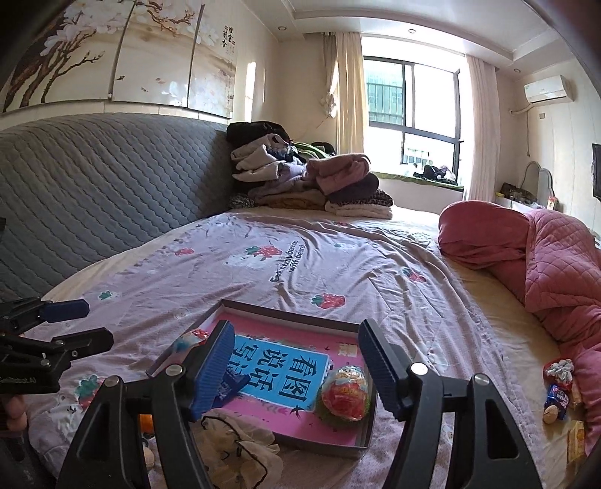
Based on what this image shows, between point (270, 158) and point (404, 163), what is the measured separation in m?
2.511

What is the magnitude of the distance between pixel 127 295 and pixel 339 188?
42.79 inches

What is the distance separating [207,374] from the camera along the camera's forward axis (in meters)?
0.078

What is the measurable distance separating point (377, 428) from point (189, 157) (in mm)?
1304

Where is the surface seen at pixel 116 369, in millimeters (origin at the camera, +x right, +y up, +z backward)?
(-300, -175, -262)

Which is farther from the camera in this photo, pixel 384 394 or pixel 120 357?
pixel 120 357

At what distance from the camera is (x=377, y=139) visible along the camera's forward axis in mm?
2935

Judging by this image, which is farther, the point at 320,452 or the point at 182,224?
the point at 182,224

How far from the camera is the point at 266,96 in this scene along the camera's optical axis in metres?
2.155

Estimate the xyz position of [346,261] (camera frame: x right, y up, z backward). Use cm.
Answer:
(14.0, 0.6, -66.3)

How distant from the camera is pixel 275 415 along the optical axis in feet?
0.796

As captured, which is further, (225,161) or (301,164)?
(301,164)

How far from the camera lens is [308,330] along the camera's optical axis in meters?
0.402

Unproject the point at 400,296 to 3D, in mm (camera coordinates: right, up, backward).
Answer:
(241, -77, -502)

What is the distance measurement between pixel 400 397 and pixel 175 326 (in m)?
0.424

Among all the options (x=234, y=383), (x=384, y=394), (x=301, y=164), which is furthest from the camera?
(x=301, y=164)

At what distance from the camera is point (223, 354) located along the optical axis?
0.097 meters

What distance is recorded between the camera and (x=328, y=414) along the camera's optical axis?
0.224 metres

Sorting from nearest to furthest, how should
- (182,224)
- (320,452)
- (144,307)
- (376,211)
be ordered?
(320,452) → (144,307) → (182,224) → (376,211)

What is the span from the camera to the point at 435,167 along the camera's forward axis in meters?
2.588

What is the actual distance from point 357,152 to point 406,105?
4.878ft

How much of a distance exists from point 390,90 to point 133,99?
3.370 meters

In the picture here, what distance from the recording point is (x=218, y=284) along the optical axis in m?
0.532
